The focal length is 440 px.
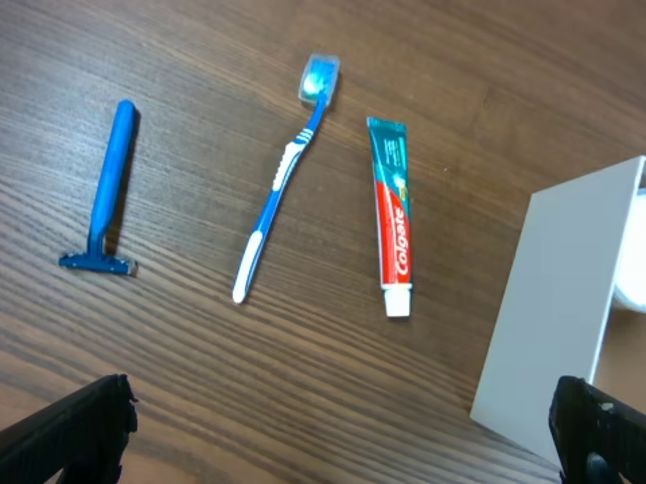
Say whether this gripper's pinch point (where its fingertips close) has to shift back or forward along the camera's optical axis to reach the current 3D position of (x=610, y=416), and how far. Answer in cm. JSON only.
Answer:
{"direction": "back", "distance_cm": 2.3}

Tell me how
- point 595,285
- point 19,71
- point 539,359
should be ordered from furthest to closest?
point 19,71
point 539,359
point 595,285

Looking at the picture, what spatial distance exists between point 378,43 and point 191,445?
31.8 cm

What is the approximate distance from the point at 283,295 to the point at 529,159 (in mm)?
226

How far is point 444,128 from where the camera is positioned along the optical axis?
1.109ft

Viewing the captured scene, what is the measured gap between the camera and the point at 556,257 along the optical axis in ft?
0.94

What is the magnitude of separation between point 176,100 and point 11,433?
0.904 feet

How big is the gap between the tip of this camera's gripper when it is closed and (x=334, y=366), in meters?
0.21

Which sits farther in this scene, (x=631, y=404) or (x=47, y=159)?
(x=631, y=404)

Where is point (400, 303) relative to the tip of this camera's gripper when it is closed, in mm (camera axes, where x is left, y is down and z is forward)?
(-50, 8, 204)

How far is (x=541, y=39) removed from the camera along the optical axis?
0.36 meters

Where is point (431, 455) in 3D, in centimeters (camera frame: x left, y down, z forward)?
(-7.8, 15.3, 30.7)

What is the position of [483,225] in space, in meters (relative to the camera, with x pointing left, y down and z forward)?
(-0.125, -0.013, 0.334)

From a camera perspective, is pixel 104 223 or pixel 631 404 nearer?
pixel 104 223

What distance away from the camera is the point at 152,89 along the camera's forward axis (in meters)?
0.31

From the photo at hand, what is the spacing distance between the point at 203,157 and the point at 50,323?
5.60 inches

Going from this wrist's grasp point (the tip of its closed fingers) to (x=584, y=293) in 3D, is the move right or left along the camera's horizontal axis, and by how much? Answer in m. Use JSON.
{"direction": "right", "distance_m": 0.152}

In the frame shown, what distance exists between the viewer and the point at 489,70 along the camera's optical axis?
0.35 m

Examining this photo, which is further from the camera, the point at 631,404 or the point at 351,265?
the point at 631,404

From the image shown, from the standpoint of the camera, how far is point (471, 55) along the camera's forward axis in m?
0.35

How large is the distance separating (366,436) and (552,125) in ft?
0.94

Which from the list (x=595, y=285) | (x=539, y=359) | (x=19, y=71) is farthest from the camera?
(x=19, y=71)

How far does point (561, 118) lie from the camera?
14.06 inches

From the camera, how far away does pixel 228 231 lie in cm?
30.2

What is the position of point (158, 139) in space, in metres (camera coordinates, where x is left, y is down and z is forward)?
(0.112, -0.070, 0.302)

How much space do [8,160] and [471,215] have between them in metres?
0.32

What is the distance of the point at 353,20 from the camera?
337 mm
